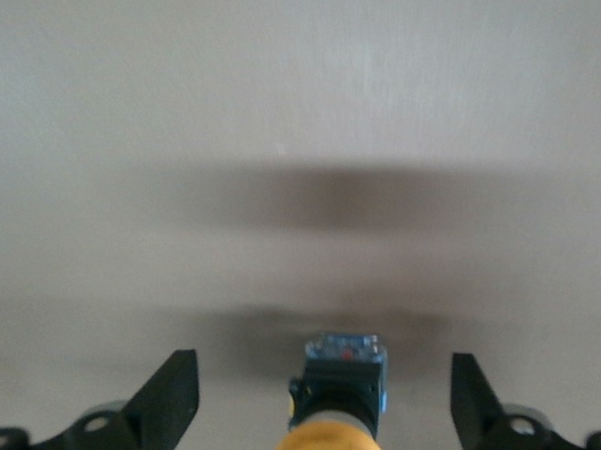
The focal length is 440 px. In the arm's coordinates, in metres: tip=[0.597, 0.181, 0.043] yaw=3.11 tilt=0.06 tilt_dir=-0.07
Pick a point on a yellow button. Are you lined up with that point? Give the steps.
Yellow button: at (331, 431)
Going straight down, the gripper lands at: (340, 317)
Offset right in the picture ~ 0.003 m
Offset up in the picture ~ -0.009 m
Picture right, in the arm's axes = (cos(yaw), sin(yaw)) = (cos(3.11), sin(3.11)) = (-1.000, 0.032)
Picture up, in the arm's axes = (-sin(yaw), cos(yaw)) = (-0.032, -1.000)
Move = offset right * picture right + offset up * picture up = 0.003 * (-1.000, 0.032) + (-0.009) * (-0.032, -1.000) = (-0.003, 0.009) m
New position = tip + move = (0.597, 0.181) + (-0.003, 0.009) = (0.594, 0.190) m
Distance to move = sqrt((-0.003)**2 + 0.009**2) = 0.009 m
Lined up (within 0.02 m)? 0.009 < 0.02, so yes
